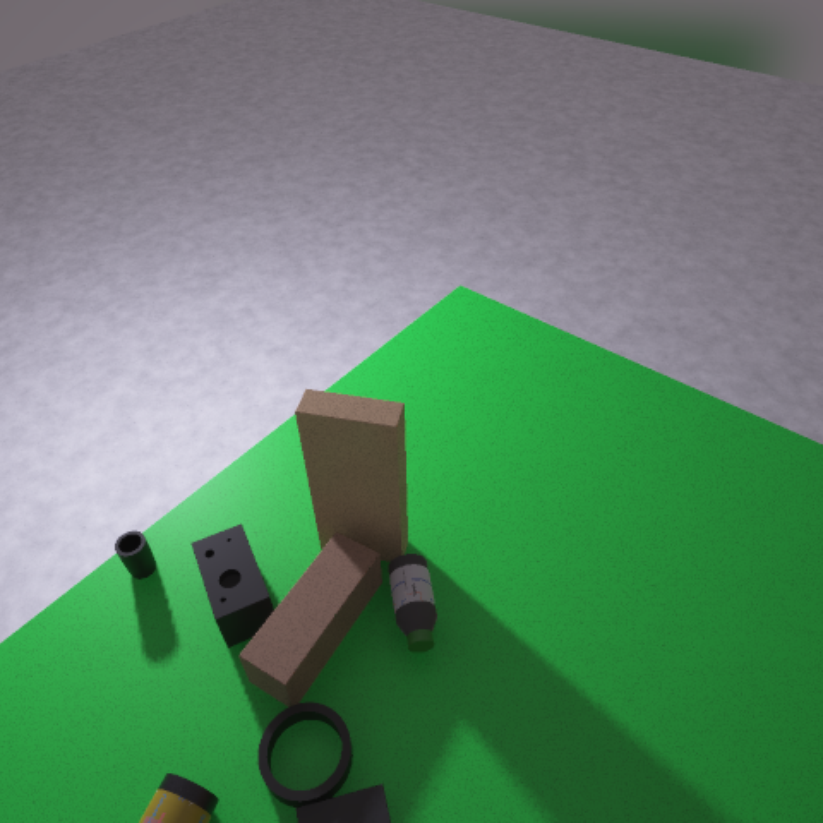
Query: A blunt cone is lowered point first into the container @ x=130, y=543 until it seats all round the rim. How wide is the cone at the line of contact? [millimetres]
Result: 27
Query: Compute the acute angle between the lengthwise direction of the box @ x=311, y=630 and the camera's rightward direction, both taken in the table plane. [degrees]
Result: 60
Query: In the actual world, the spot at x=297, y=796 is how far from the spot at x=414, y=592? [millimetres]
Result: 237
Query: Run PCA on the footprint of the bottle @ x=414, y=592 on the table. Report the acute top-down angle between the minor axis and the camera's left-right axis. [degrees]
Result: 8
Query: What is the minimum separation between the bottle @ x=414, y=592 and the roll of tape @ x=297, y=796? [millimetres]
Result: 103
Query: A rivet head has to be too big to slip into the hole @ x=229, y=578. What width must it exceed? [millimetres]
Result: 25
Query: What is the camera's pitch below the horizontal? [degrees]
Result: 45
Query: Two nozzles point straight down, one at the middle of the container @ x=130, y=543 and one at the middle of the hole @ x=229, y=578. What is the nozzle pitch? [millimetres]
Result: 148
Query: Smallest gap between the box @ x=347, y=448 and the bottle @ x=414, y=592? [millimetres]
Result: 17
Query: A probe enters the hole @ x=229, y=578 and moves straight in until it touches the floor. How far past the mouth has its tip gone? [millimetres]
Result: 12
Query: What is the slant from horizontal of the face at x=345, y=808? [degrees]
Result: 0
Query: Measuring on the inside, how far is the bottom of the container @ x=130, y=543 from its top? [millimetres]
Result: 54
